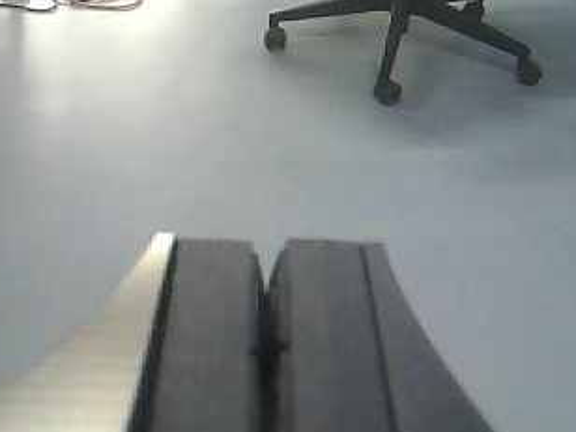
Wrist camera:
The z-distance from the camera to point (500, 124) is 2.0m.
The camera depth at point (234, 374) is 0.1m.
Between point (40, 223) and point (526, 72), the object deeper in the scene is point (526, 72).
Between point (548, 45) and point (434, 285), the object deeper in the scene is point (548, 45).
Point (144, 70) is at a depth of 2.1m.
